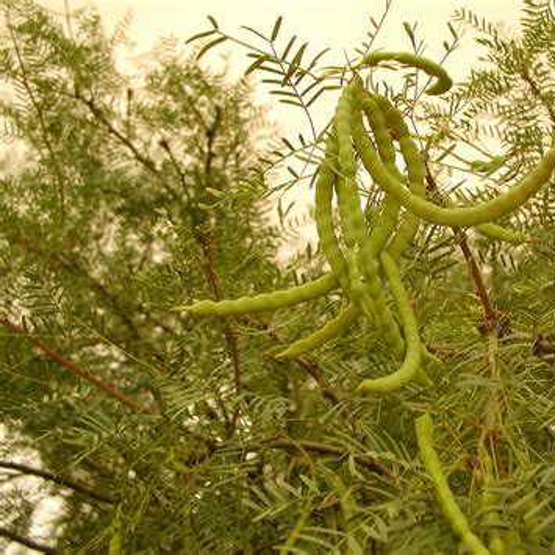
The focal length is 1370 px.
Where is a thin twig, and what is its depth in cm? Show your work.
Location: (321, 449)
Edges: (244, 446), (393, 474)
Size in the image = sqrt((393 - 244)**2 + (474 - 446)**2) = 152 px
Actual size ~ 9.5 cm
Depth = focal length * actual size / size in the image = 1370 * 9.5 / 152 = 85.6 cm
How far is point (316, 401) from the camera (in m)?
1.057
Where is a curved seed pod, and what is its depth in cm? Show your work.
Location: (357, 221)
Edges: (347, 86), (397, 352)
Size in the image = sqrt((397 - 347)**2 + (352 - 86)**2) = 271 px
Actual size ~ 14.2 cm
Depth = focal length * actual size / size in the image = 1370 * 14.2 / 271 = 71.8 cm
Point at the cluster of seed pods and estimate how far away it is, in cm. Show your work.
Location: (388, 230)
Edges: (297, 355), (444, 71)
Size in the image = sqrt((444 - 297)**2 + (355 - 71)**2) = 320 px
Actual size ~ 17.1 cm
Depth = focal length * actual size / size in the image = 1370 * 17.1 / 320 = 73.2 cm
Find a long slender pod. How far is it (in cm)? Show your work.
Location: (349, 193)
Edges: (344, 88), (357, 302)
Size in the image = sqrt((357 - 344)**2 + (302 - 88)**2) = 214 px
Actual size ~ 11.2 cm
Depth = focal length * actual size / size in the image = 1370 * 11.2 / 214 = 71.7 cm
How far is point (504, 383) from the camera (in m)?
0.733
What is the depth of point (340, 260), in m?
0.725
